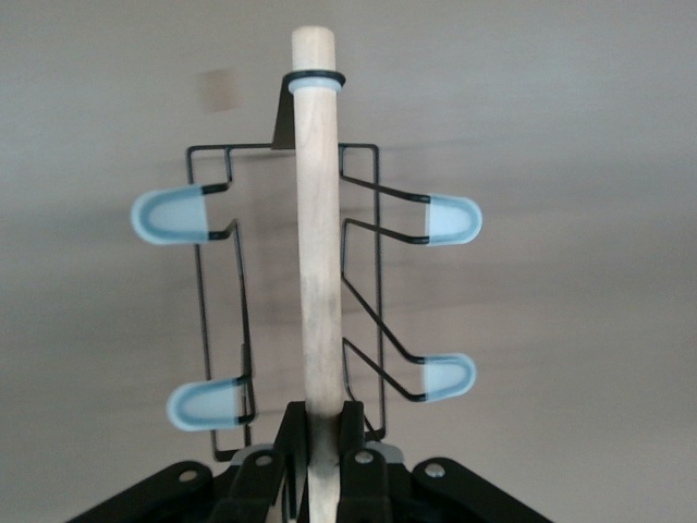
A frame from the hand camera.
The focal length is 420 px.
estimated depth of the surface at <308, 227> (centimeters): 13.9
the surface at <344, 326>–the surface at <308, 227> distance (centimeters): 26.6
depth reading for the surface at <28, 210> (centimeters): 34.6
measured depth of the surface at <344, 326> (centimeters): 39.6
